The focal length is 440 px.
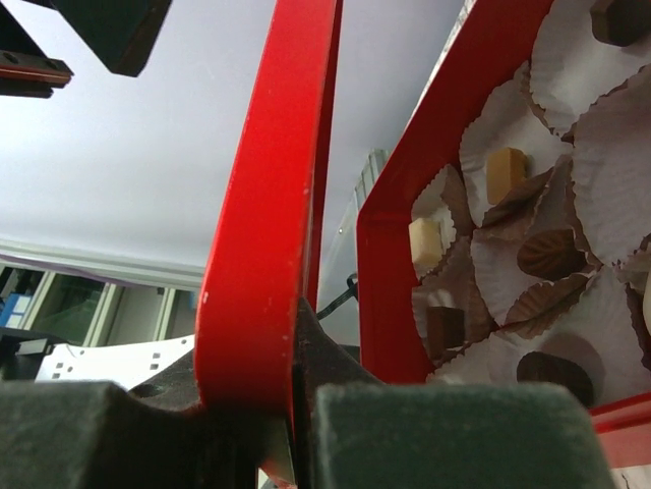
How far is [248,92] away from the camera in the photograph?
1.646 feet

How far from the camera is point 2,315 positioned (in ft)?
6.591

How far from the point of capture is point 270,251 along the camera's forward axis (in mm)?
65

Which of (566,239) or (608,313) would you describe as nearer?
(608,313)

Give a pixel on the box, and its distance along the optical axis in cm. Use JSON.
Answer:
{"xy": [388, 255], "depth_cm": 35.9}

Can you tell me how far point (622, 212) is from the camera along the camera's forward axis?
0.185 meters

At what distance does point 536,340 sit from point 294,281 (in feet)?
0.656

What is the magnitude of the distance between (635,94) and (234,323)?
194 millimetres

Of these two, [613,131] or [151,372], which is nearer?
[613,131]

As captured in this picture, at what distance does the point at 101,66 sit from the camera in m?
0.471

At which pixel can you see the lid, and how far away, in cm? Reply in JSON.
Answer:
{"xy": [267, 204], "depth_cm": 6.9}

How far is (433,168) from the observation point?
32.2 centimetres

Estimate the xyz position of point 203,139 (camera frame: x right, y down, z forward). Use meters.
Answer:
(-0.155, -0.133, 0.550)

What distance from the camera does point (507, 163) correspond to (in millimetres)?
256

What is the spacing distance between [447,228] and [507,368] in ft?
0.377

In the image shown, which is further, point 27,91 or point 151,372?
point 151,372

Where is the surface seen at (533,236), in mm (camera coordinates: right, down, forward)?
(106, -4, 234)

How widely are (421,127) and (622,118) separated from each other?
12.0 centimetres

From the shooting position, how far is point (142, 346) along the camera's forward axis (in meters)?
0.402
